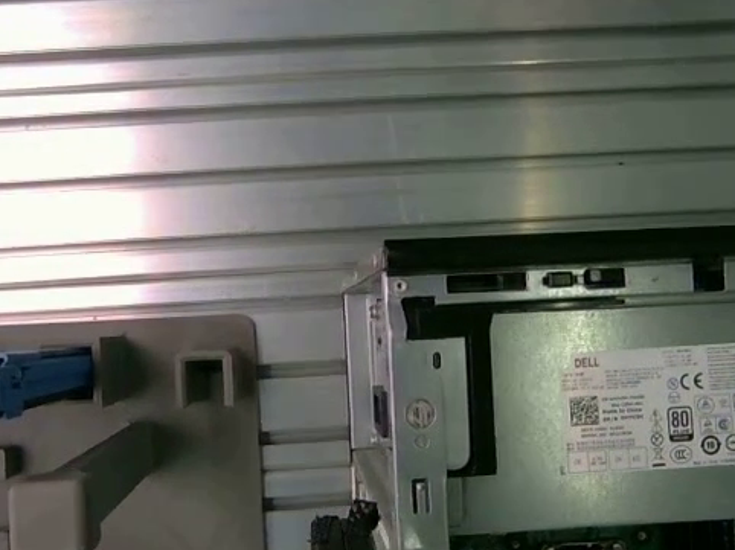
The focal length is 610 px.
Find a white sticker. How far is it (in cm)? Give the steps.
Position in the image: (665, 406)
Edge pixels: (667, 347), (673, 467)
Apparent size = √((673 - 667)² + (467 - 347)²) = 120 px
Actual size ≈ 4.2 cm
Distance from the camera = focal length · actual size / apparent size = 610 · 4.2 / 120 = 21.4 cm
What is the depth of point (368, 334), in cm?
35.0
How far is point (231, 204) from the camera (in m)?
0.364
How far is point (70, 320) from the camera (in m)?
0.360
